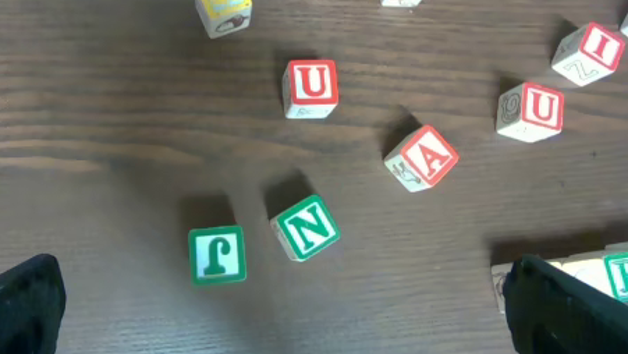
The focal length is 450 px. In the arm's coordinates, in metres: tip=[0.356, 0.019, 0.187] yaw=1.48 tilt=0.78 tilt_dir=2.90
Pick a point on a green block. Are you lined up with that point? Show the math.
Green block: at (216, 241)
Going straight down, the gripper lands at: (233, 273)
Offset right in the image ≈ -0.010 m
Offset up in the image ≈ 0.017 m
Image right, in the arm's axes = (cos(yaw), sin(yaw)) = (cos(1.48), sin(1.48)) = (0.091, 0.996)
Image up, in the arm's axes = (-sin(yaw), cos(yaw)) = (-0.996, 0.091)
Move = offset right × image right + offset up × image up = -0.010 × (0.091, 0.996) + 0.017 × (-0.996, 0.091) = (-0.018, -0.008) m
New position = tip + move = (0.356, 0.019) + (-0.018, -0.008) = (0.338, 0.011) m
Distance to move = √((-0.018)² + (-0.008)²) = 0.01970 m
Lined up (within 0.02 m)? 0.01970 < 0.02, so yes
